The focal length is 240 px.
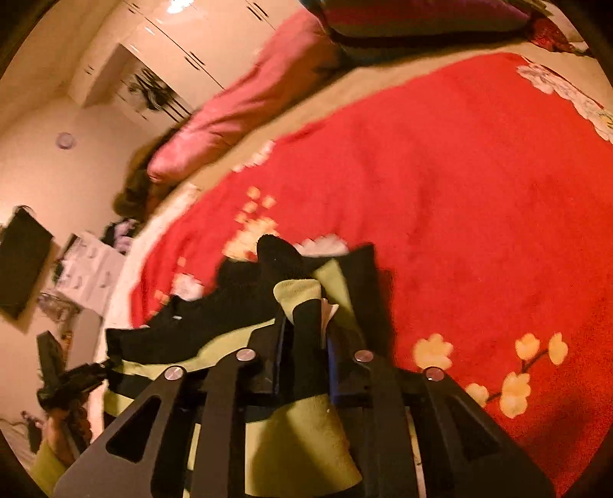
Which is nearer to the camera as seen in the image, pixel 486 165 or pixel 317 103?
pixel 486 165

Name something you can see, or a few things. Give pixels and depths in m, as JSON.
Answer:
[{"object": "red flowered blanket", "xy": [479, 191], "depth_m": 0.132}, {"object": "small white tag", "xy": [328, 310], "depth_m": 0.122}]

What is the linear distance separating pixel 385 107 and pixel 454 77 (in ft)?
0.394

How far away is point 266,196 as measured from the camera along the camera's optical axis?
11.70 inches

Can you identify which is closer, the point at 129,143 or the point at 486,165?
the point at 486,165

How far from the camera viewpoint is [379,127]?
23.8 cm

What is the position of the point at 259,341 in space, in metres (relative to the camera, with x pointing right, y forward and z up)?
(-0.019, 0.091, -0.037)

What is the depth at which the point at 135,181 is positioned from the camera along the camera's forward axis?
0.818 metres

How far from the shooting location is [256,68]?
1.708 ft

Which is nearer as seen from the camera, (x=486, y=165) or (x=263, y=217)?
(x=486, y=165)

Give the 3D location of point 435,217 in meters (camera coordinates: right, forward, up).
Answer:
(0.092, 0.147, 0.024)

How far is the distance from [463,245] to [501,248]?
0.027m

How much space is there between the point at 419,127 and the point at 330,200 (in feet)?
0.415

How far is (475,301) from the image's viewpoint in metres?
0.105

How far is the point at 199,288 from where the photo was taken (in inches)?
11.39

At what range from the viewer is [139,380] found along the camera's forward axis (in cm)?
22.1

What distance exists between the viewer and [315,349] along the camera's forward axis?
104 mm

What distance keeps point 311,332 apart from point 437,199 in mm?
131
